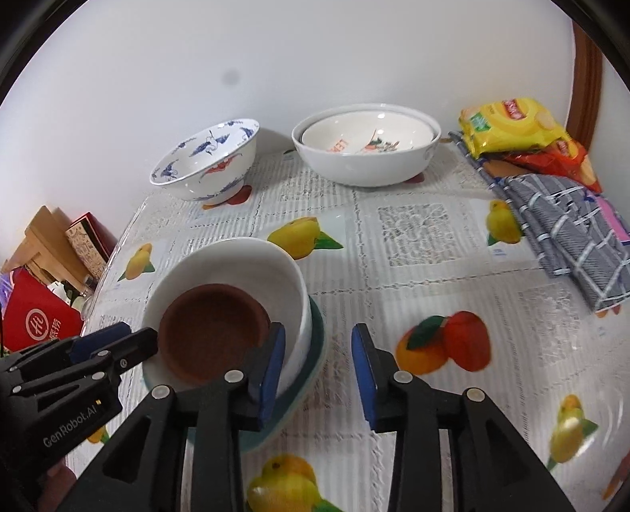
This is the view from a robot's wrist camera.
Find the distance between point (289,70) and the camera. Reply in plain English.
In camera coordinates, point (289,70) has a depth of 314 mm.

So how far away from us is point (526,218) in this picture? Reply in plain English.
Seen from the camera, point (526,218) lies at a depth of 201 mm.

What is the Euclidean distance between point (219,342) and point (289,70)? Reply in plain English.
The estimated distance from point (289,70) to point (219,342) is 395 mm.

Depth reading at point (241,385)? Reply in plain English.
The z-distance from the camera to point (241,385) is 70 mm.

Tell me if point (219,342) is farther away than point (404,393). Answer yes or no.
Yes.

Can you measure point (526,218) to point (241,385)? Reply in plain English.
distance from point (526,218) to point (241,385) is roughly 307 mm

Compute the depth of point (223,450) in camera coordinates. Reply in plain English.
The range from the camera to point (223,450) is 43 mm.

